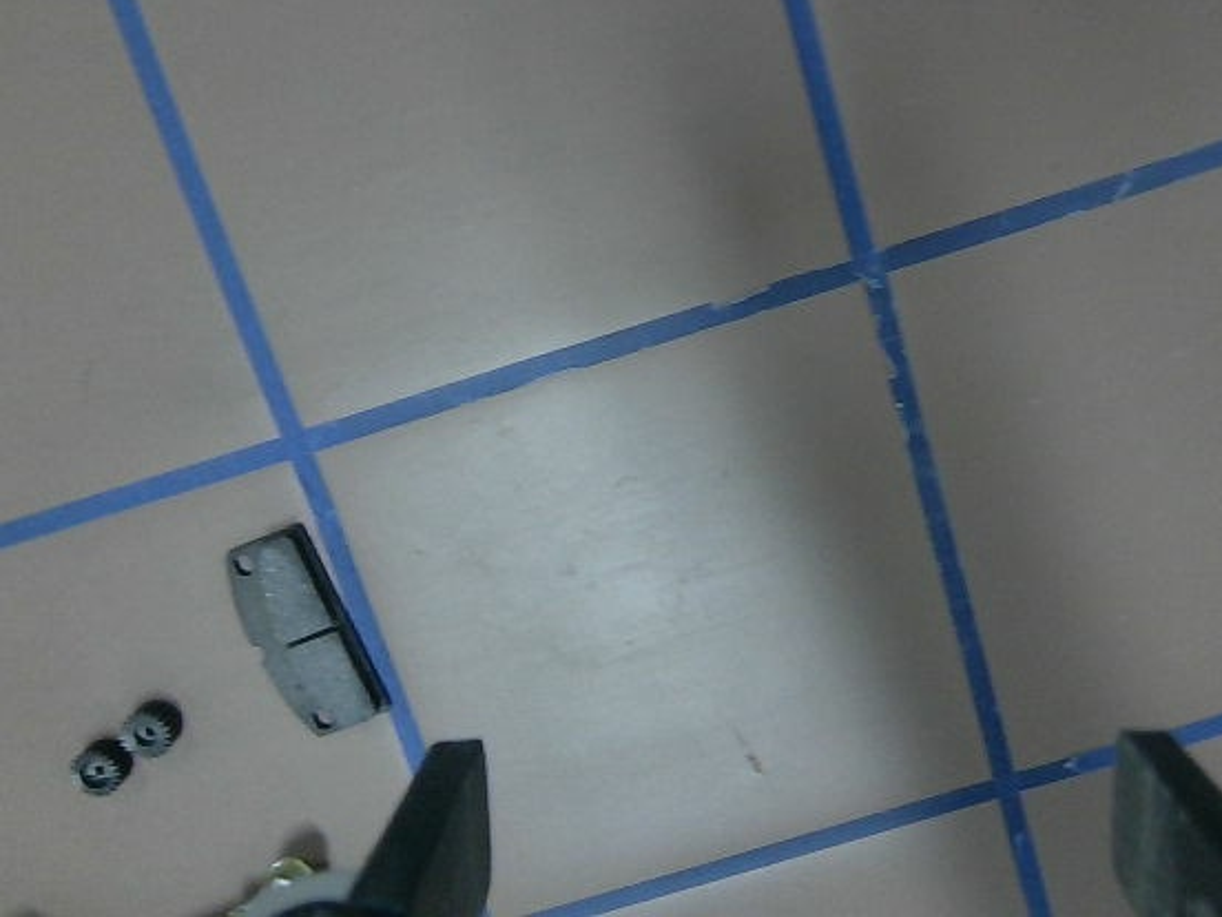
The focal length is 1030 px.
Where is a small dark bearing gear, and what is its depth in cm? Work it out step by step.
Position in the image: (105, 763)
Edges: (81, 788), (122, 747)
Span in the image = sqrt((122 - 81)**2 + (788 - 747)**2) = 58 px
True span ~ 2.4 cm
Depth = focal length * true span / span in the image = 1030 * 2.4 / 58 = 42.6 cm
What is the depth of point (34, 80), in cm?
39.0
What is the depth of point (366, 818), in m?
0.453
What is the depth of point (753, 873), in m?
0.462
